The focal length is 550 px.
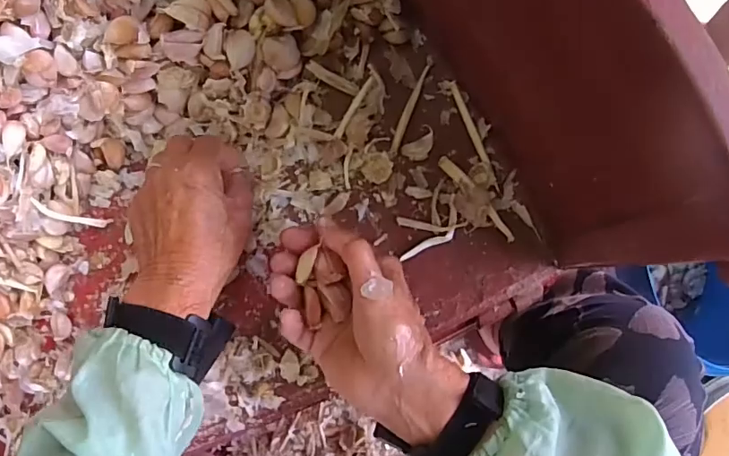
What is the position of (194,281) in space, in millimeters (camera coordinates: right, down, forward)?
(-100, 31, 313)

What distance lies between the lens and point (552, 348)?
378 millimetres

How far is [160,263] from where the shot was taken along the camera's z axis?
31.8 cm

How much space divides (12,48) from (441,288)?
34.5cm

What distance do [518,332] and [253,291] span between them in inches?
10.27

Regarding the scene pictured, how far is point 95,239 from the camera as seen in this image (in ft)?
1.376

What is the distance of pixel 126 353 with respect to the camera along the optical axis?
10.65 inches

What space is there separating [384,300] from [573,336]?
153 mm

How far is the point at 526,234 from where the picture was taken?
37.8cm

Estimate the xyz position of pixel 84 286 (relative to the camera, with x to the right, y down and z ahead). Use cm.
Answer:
(-22.9, 4.6, 41.2)

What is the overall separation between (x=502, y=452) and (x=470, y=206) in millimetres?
166

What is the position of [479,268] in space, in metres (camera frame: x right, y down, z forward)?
(0.082, 0.026, 0.382)

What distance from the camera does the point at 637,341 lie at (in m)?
0.316

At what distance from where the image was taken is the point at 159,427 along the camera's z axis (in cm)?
26.5

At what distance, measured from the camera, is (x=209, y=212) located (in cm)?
32.6

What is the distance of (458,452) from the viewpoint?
0.947ft
